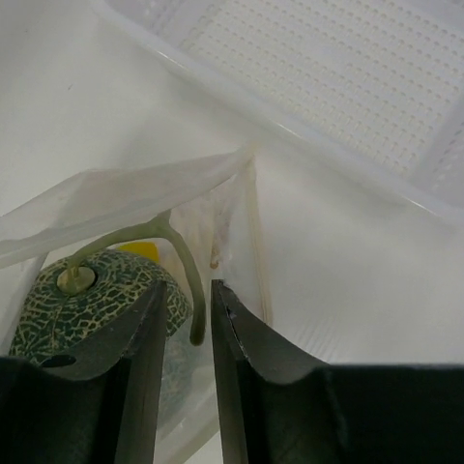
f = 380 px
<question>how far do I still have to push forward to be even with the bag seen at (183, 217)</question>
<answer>15.3 centimeters</answer>
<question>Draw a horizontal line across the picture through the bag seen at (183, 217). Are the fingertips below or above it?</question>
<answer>below</answer>
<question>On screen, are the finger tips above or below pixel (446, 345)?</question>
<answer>above</answer>
